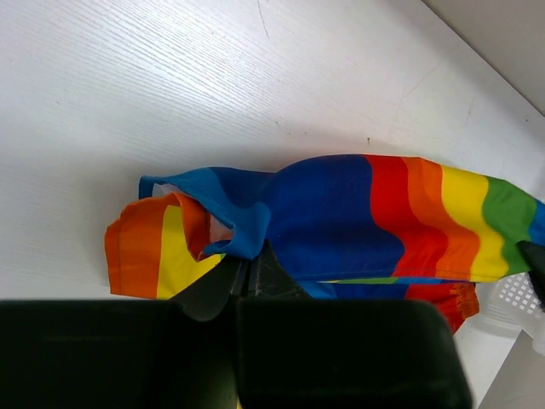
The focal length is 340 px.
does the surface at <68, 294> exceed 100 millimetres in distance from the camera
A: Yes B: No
A: Yes
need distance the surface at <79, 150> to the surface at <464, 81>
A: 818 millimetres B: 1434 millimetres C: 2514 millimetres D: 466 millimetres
D: 466 millimetres
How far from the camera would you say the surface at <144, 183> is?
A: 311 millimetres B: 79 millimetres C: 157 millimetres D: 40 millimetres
A: 311 millimetres
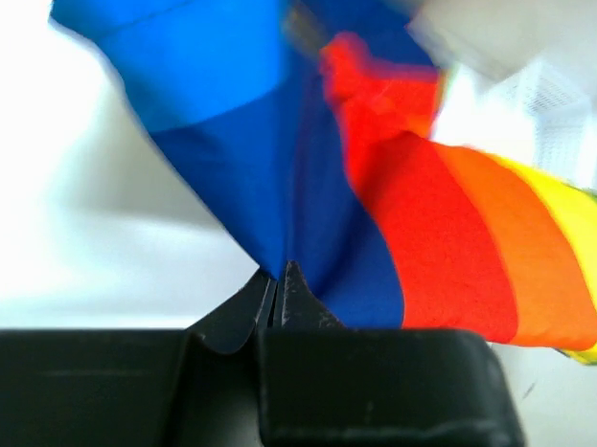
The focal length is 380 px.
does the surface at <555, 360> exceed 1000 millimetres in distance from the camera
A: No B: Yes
A: No
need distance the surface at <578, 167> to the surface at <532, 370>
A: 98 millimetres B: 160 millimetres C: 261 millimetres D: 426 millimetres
D: 426 millimetres
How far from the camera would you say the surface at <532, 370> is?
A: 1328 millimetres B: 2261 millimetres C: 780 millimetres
C: 780 millimetres
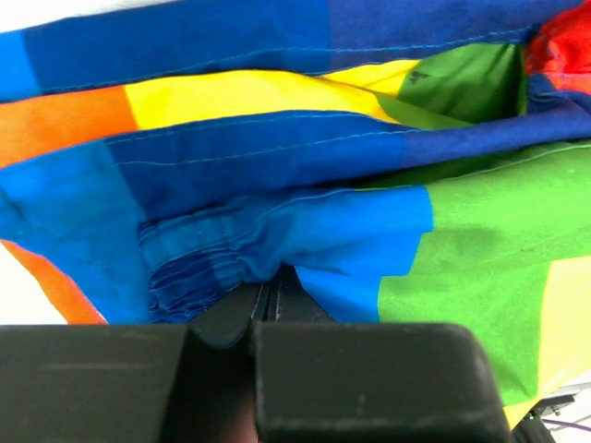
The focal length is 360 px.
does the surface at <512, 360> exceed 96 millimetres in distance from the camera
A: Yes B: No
A: Yes
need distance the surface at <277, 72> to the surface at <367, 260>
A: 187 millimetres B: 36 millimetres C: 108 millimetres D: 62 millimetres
D: 62 millimetres
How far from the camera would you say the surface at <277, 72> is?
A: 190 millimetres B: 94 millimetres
B: 94 millimetres
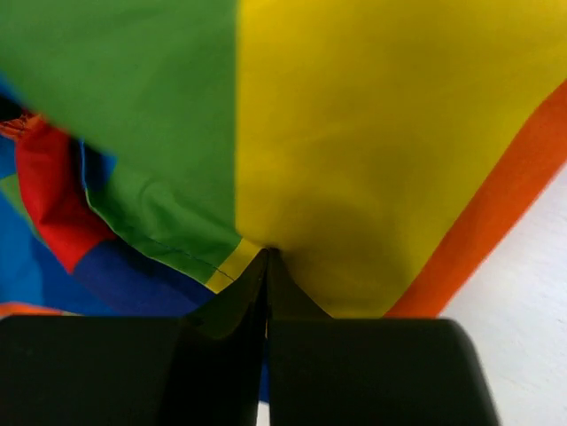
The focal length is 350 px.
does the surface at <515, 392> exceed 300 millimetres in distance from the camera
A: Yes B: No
B: No
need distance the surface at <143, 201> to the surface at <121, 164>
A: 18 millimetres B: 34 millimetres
A: 18 millimetres
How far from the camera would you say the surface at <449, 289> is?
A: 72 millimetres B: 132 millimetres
B: 132 millimetres
